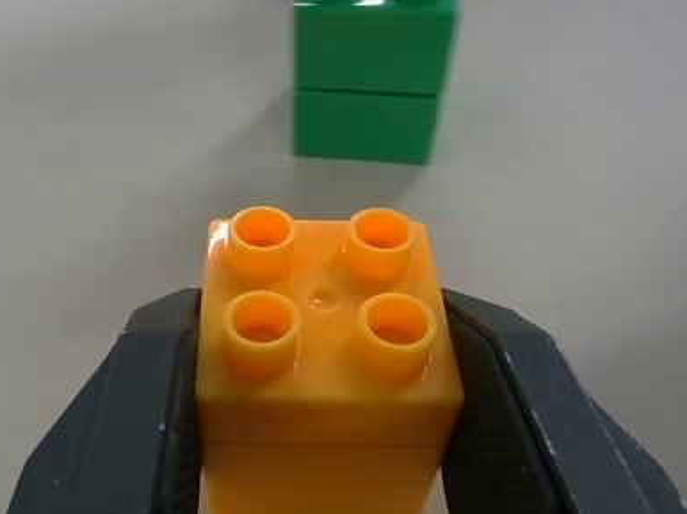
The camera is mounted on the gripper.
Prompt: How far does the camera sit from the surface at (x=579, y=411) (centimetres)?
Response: 7.0 cm.

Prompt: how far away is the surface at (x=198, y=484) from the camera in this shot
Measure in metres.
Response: 0.083 m.

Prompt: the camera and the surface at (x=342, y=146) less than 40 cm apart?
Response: Yep.

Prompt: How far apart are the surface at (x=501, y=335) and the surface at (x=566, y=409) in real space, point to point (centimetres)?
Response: 1.2 cm.

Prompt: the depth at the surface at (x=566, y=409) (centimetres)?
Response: 7.1 cm.

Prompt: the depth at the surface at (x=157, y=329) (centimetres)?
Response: 7.9 cm.

